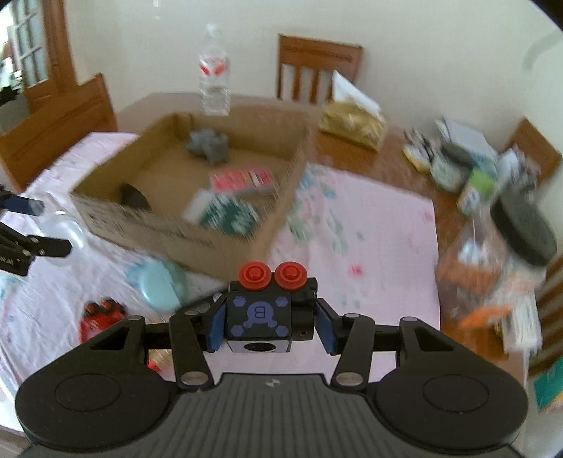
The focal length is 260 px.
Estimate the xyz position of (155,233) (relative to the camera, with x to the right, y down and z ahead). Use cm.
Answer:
(-11.7, -0.8, 24.4)

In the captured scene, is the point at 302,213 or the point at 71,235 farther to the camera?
the point at 302,213

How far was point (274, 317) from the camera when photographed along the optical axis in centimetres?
12.0

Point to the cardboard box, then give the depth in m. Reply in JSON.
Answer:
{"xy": [197, 226], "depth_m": 0.215}

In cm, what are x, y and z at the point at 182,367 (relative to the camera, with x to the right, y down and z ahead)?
(-2.4, 3.3, 6.0)

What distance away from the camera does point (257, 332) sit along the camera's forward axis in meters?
0.12

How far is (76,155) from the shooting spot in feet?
1.47

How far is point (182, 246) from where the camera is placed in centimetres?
24.4

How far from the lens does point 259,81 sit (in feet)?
3.85

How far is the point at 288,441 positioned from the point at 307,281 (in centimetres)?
9.9

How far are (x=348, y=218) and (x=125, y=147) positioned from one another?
336 millimetres

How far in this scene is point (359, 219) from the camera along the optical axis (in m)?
0.34

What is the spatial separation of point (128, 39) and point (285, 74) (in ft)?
3.46

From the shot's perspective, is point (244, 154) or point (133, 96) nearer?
point (244, 154)

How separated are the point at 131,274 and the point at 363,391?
289 mm

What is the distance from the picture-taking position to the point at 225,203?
0.27 m

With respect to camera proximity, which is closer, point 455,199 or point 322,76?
point 455,199

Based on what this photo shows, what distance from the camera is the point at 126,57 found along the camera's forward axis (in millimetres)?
1174
